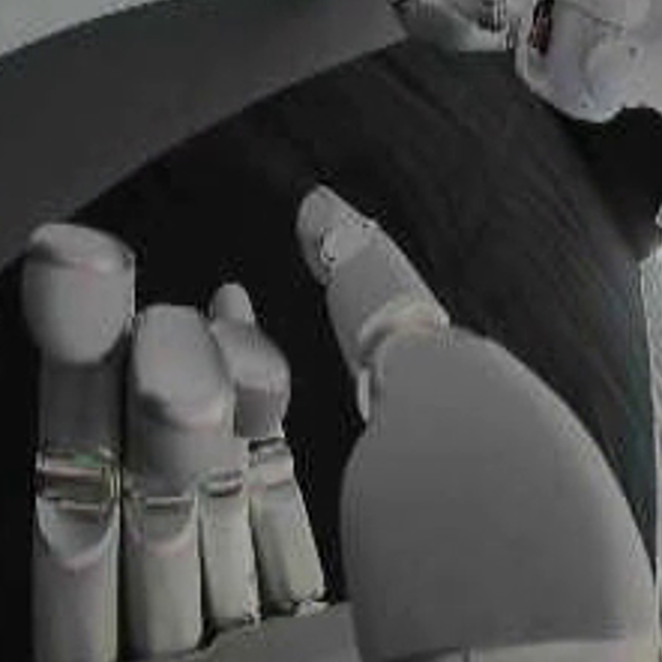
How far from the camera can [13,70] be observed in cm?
14.9

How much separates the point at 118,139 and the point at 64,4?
133 millimetres

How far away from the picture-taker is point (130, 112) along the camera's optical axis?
267 millimetres

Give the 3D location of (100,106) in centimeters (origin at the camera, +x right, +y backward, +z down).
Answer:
(-15.4, -23.2, -12.4)

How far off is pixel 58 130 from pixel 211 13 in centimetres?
13.0

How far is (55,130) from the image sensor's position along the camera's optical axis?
20.7 centimetres

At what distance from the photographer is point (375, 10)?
0.533m

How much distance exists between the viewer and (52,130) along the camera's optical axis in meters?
0.205

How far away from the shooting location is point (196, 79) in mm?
312

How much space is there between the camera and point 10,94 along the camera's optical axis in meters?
0.157

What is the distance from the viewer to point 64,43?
169 mm

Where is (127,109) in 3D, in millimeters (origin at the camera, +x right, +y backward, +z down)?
(-148, -260, -133)

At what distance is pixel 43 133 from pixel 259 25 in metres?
0.210

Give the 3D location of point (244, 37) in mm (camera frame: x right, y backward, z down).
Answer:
(-76, -324, -212)

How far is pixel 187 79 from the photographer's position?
11.85 inches

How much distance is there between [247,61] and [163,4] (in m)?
0.160
